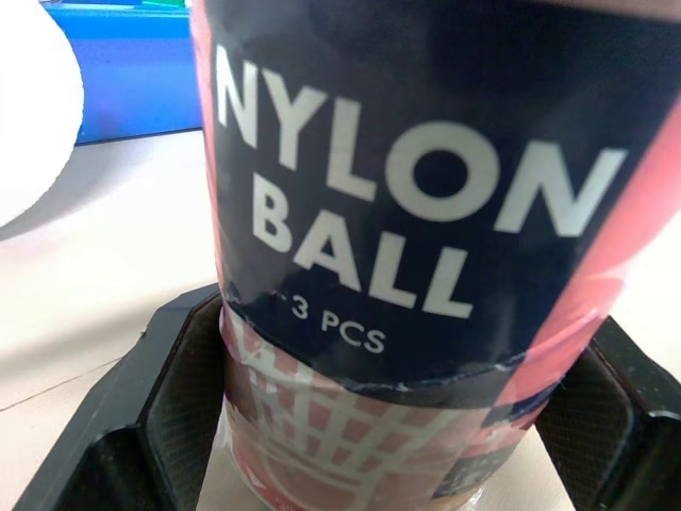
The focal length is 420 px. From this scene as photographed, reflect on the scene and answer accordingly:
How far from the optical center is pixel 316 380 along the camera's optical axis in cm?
5.7

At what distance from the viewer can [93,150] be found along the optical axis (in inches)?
8.15

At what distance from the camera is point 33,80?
14.0 centimetres

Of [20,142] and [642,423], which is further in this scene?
[20,142]

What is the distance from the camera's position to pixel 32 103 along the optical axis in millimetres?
139

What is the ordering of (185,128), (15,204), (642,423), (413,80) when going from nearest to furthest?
(413,80) → (642,423) → (15,204) → (185,128)

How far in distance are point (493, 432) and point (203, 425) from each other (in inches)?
1.84

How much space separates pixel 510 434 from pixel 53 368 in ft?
0.354

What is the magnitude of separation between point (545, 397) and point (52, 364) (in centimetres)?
11.4

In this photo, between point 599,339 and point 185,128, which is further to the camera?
point 185,128

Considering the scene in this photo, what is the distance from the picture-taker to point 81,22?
0.542ft

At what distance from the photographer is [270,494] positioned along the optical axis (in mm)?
75

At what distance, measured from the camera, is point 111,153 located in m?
0.207

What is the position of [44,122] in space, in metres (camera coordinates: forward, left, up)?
(0.140, 0.101, 0.045)

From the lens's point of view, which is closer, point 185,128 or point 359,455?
point 359,455

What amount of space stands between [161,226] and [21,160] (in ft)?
0.159

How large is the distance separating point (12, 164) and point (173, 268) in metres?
0.061

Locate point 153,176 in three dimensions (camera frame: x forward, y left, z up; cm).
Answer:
(19.7, 8.9, 3.7)

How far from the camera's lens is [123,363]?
62mm

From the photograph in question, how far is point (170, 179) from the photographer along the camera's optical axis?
0.196m

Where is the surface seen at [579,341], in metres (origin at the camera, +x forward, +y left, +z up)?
(0.057, -0.033, -0.012)

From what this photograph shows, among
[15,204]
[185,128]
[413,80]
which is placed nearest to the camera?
[413,80]
